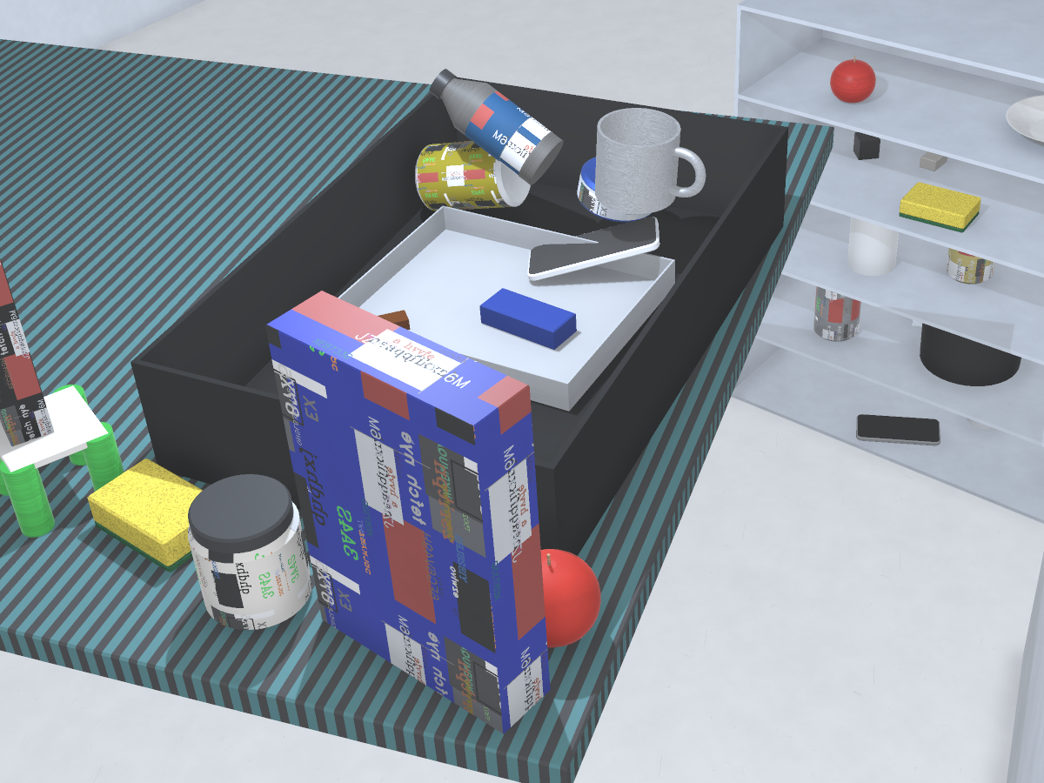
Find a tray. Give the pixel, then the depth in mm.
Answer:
(494, 260), 1614 mm

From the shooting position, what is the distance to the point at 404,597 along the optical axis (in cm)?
109.4

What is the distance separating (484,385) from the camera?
961mm

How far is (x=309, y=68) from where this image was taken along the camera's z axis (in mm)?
4039

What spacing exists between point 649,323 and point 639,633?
109.4cm

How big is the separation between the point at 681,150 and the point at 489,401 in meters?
0.620

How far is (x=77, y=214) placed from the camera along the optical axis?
5.781 ft

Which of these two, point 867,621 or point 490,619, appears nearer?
point 490,619

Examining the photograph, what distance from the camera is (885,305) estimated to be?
7.991 feet

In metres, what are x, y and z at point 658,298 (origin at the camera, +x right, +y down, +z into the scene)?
(0.138, -0.094, 1.527)

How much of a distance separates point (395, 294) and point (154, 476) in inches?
14.48

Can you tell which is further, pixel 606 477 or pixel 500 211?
pixel 500 211

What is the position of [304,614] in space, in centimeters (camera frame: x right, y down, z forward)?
(-17.5, 17.9, 120.9)

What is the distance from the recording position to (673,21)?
4149mm

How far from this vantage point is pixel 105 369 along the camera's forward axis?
1503 millimetres

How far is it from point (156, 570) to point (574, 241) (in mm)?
578

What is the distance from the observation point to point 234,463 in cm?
131.6

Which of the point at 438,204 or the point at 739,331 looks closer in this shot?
the point at 739,331

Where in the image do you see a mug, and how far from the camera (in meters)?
[641, 167], 1.489 meters
